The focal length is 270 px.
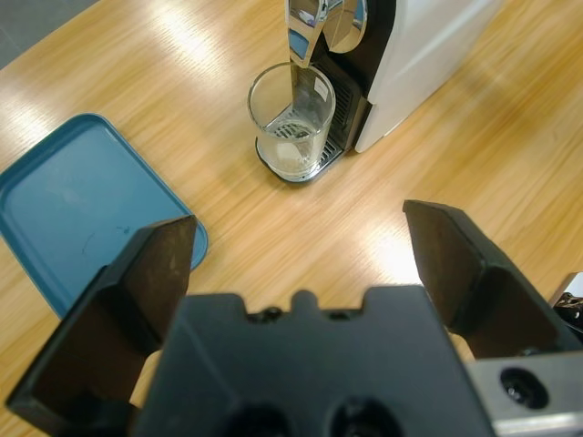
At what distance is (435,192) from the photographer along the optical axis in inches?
12.65

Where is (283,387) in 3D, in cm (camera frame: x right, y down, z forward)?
(-0.2, 2.4, 4.3)

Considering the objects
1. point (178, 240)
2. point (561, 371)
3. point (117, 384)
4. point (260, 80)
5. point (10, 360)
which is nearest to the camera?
point (561, 371)

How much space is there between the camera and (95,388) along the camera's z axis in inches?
2.60

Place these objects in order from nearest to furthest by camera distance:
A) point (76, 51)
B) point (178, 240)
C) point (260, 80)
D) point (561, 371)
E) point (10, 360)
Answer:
1. point (561, 371)
2. point (178, 240)
3. point (260, 80)
4. point (10, 360)
5. point (76, 51)

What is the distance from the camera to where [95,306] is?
6.9 centimetres

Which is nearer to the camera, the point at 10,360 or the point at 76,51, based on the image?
the point at 10,360

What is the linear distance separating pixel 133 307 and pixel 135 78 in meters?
0.373

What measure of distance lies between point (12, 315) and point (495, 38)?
690 mm

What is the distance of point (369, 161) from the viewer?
0.326 m

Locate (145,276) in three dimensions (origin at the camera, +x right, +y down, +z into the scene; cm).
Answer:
(-4.6, 1.2, 8.2)

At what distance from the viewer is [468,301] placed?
3.13 inches

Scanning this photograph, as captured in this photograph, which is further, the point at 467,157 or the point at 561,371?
the point at 467,157

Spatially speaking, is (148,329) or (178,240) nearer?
(148,329)

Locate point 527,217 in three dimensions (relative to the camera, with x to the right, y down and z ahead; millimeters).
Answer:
(274, -23, 319)

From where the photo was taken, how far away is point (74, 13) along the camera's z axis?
49.17 inches

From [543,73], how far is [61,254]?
0.650m

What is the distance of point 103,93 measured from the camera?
33.1 centimetres

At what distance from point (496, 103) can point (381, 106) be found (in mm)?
224

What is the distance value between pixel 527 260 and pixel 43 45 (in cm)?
66.4

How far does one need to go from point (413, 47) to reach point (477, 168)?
0.206m

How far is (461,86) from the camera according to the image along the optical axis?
13.79 inches

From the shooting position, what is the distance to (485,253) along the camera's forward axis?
76 mm
